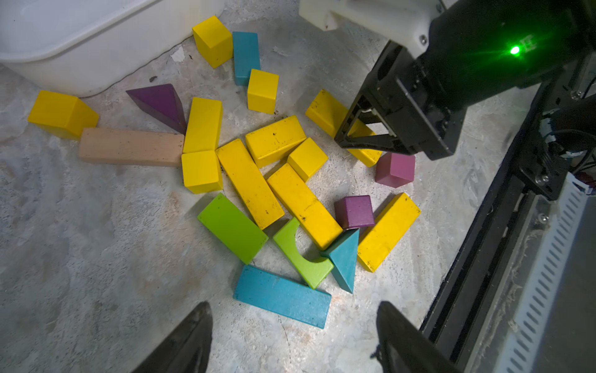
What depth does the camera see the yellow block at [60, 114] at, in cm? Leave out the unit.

18.2

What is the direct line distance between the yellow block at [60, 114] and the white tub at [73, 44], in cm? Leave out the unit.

5.8

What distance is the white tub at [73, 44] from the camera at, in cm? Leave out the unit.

16.3

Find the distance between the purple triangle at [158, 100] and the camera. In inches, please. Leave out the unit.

7.9

